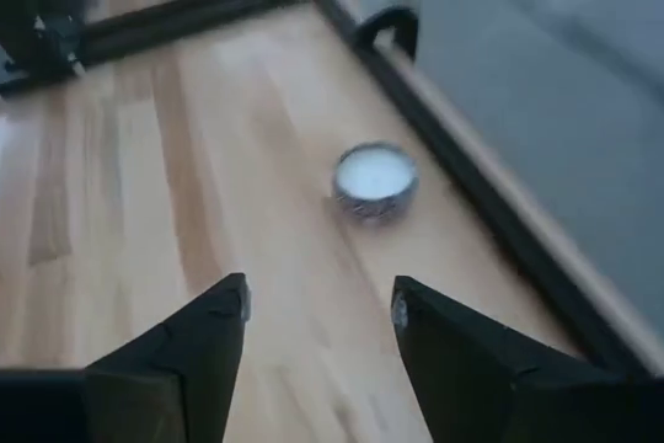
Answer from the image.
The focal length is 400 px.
distance from fingertips to the candle near 376,176 in inches? Round it. 8 inches
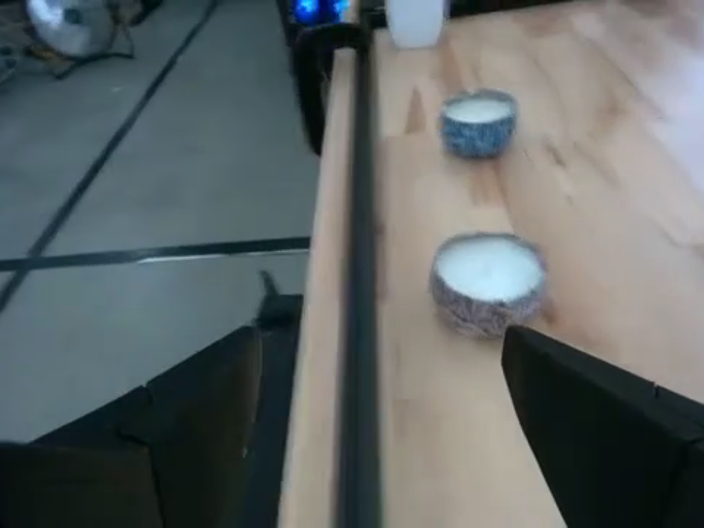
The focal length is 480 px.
distance from fingertips to the black frame rail near 354,220 in inches? Round it. 10 inches
